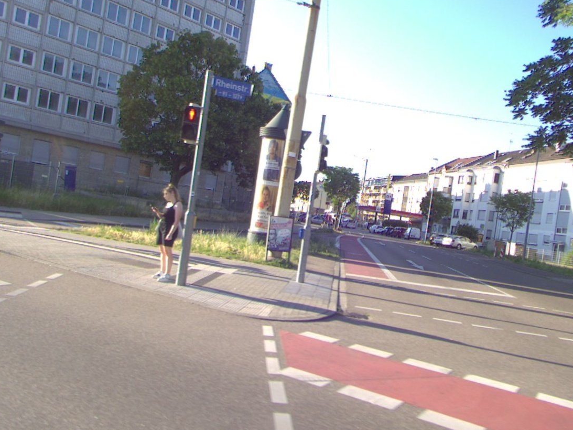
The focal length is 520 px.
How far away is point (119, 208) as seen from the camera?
28739 millimetres

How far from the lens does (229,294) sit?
846 centimetres

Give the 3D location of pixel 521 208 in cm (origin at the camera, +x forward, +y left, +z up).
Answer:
(4354, -2042, 49)

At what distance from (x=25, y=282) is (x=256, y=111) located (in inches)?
1025

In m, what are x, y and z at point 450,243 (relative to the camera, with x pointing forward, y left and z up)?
(53.73, -17.39, -2.93)

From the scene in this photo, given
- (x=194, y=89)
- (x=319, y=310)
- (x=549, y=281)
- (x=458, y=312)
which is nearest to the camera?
(x=319, y=310)

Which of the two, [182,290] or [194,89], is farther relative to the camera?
[194,89]

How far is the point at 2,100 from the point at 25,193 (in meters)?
15.3

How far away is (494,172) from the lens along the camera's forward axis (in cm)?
7566

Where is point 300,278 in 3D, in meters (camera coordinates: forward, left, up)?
(11.01, -0.31, -1.30)

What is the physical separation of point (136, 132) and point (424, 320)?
95.8ft

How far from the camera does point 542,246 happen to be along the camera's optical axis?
211 feet

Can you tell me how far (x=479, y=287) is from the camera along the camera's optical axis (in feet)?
50.4

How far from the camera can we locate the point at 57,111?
4194 cm

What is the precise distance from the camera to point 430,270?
19.6 metres

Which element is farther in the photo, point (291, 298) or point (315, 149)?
point (315, 149)

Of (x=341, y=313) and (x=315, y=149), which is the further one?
(x=315, y=149)

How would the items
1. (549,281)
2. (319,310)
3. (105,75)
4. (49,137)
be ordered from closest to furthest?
(319,310) < (549,281) < (49,137) < (105,75)

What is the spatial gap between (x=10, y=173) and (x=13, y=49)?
1604 centimetres

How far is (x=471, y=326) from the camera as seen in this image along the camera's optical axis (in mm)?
8395

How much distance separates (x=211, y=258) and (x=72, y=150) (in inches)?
1339

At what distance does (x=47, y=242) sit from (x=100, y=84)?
4158 centimetres

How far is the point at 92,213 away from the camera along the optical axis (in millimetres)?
27117
